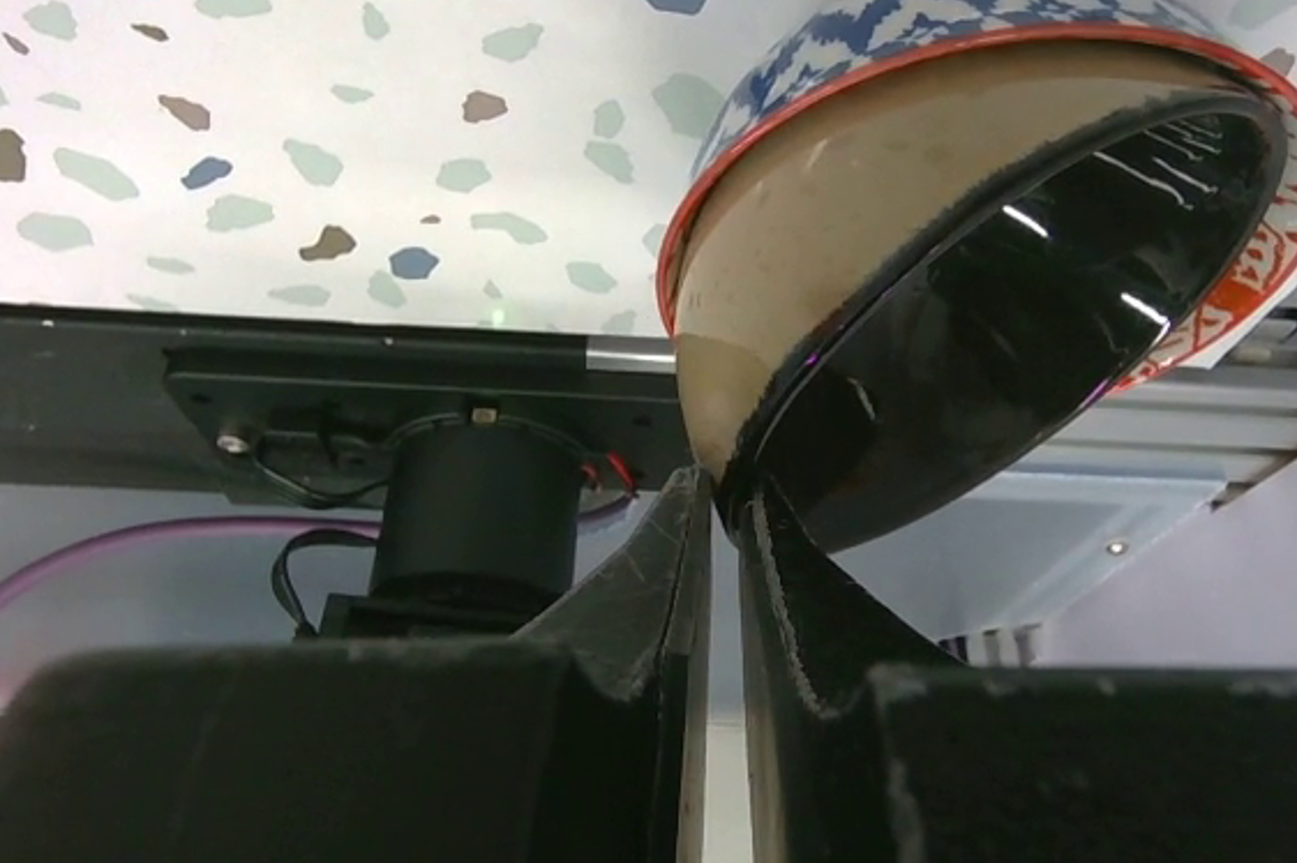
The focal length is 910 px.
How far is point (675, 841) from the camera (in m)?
0.064
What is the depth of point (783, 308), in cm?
12.1
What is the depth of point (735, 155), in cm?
13.8
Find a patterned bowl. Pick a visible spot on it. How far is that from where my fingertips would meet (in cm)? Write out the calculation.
Where the fingertips would meet: pixel (725, 476), depth ≈ 14.9 cm
Patterned bowl: pixel (836, 169), depth ≈ 12.3 cm
Forward = object depth − fingertip depth = 12.3 − 14.9 = -2.6 cm
Right of the fingertips ≈ 1.5 cm
Down from the fingertips ≈ -4.5 cm
Straight-line distance = √(forward² + right² + down²) = √((-2.6)² + 1.5² + (-4.5)²) = 5.4 cm
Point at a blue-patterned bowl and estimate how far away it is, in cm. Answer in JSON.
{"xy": [1000, 1], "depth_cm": 12.6}
